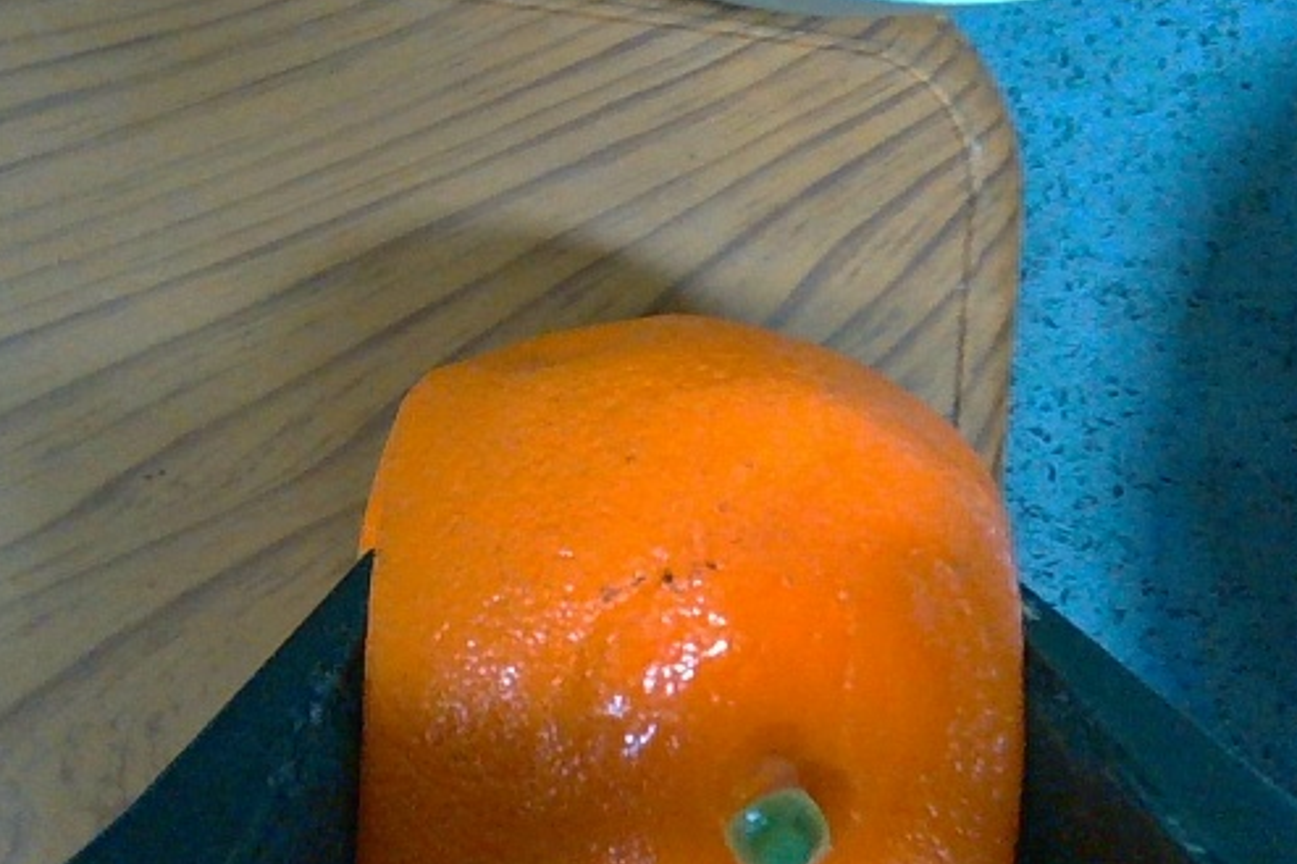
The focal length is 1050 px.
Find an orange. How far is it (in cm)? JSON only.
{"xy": [691, 726], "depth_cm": 7.4}
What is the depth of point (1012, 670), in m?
0.08
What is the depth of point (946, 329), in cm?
14.8
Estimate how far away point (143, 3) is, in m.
0.12
